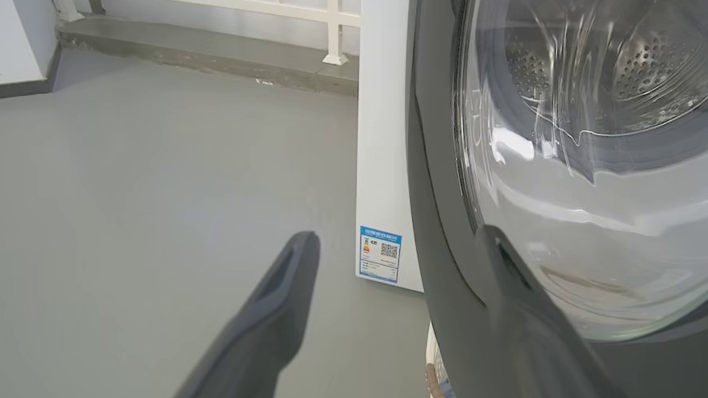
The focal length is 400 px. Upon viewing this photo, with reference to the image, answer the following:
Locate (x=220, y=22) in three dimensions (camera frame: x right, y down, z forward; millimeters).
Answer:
(-480, -633, 1444)

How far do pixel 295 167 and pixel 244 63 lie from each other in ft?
1.867

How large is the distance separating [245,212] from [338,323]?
1.035 feet

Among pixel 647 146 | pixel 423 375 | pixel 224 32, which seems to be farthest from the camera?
pixel 224 32

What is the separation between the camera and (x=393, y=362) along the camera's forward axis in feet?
1.834

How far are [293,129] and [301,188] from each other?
0.276 meters

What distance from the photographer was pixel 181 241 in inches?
29.36

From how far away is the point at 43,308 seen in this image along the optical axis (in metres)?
0.632

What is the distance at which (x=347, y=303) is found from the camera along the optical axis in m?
0.637

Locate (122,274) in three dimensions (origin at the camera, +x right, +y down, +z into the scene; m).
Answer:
(-0.365, 0.119, 0.686)

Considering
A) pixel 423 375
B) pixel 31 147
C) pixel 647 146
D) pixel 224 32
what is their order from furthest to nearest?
1. pixel 224 32
2. pixel 31 147
3. pixel 423 375
4. pixel 647 146

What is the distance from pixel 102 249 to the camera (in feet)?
2.394

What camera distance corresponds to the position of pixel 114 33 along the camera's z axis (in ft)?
4.755

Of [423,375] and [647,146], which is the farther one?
[423,375]

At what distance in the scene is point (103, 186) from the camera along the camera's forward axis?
871 millimetres

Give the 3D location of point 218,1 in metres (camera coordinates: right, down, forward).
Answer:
(-0.441, -0.645, 1.303)

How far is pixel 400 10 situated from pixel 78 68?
1.439 meters

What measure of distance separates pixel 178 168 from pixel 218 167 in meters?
0.082

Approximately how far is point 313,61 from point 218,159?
1.711ft

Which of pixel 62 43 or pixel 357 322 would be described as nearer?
pixel 357 322

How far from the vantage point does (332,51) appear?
1260mm

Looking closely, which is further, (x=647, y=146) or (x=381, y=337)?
(x=381, y=337)

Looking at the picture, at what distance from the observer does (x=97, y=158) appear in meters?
0.955
